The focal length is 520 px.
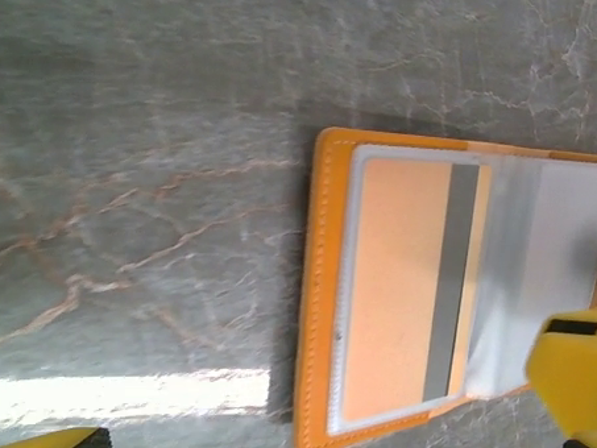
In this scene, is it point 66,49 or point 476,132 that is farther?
point 476,132

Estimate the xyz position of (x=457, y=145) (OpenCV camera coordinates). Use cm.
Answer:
(5.3, -2.6, 17.0)

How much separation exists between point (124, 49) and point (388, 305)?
0.343ft

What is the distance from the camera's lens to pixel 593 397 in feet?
0.423

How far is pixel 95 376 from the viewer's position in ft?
0.461

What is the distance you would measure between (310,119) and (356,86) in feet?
0.059

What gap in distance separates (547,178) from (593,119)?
44 millimetres

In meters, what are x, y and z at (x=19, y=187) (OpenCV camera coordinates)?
(-0.065, -0.008, 0.124)

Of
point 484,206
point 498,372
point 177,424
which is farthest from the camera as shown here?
point 498,372

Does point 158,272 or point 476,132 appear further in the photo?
point 476,132

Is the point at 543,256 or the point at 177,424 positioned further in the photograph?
the point at 543,256

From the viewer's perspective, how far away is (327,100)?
0.505 feet

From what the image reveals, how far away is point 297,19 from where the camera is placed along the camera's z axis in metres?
0.145

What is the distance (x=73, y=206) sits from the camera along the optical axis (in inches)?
5.12

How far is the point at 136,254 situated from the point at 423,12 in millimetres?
112

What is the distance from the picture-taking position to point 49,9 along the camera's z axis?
0.395 feet

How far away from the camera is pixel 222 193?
0.146 metres

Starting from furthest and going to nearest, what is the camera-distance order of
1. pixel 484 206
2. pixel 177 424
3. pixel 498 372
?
pixel 498 372, pixel 484 206, pixel 177 424

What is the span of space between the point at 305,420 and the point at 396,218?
0.070m

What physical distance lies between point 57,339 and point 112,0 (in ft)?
0.275

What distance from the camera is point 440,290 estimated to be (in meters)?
0.175

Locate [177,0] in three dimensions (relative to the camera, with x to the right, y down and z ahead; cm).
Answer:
(-2.9, -5.4, 13.1)

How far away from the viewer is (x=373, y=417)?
17.2 centimetres
